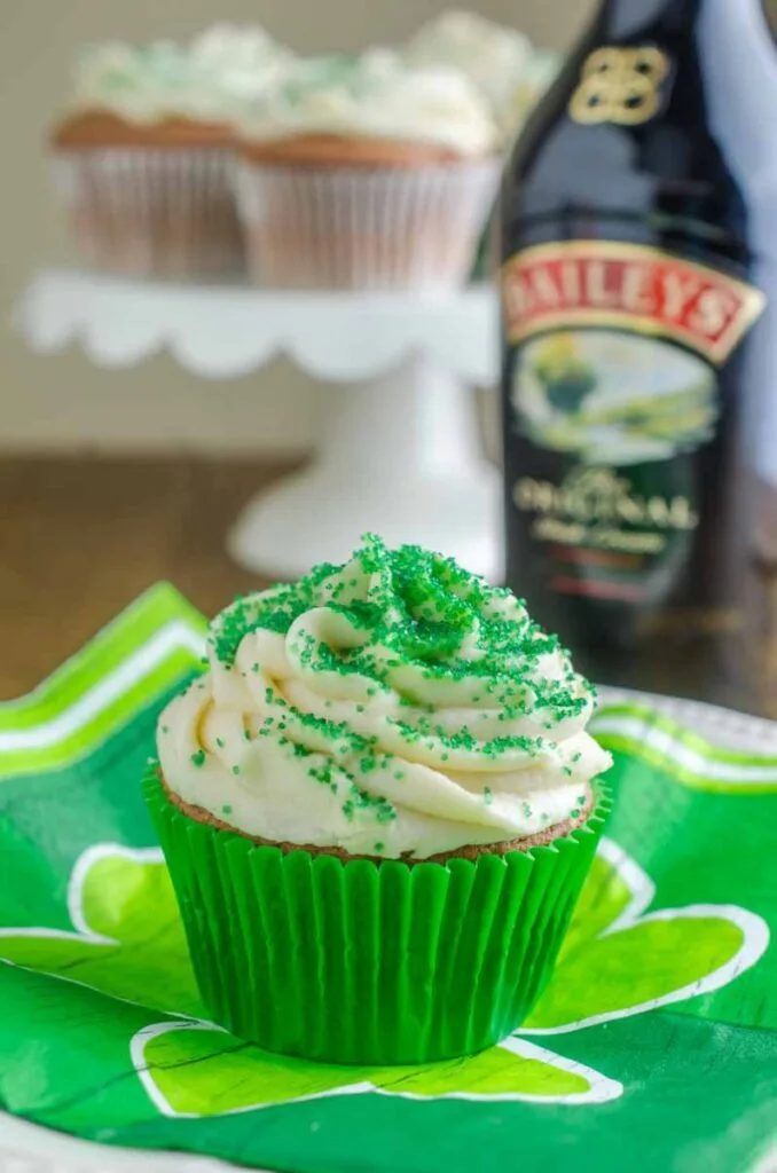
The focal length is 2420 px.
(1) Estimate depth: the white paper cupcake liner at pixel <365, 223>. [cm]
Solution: 68.1 cm.
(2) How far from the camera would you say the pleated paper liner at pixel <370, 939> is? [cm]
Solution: 35.8 cm.
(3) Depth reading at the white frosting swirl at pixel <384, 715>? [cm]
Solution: 35.1 cm.
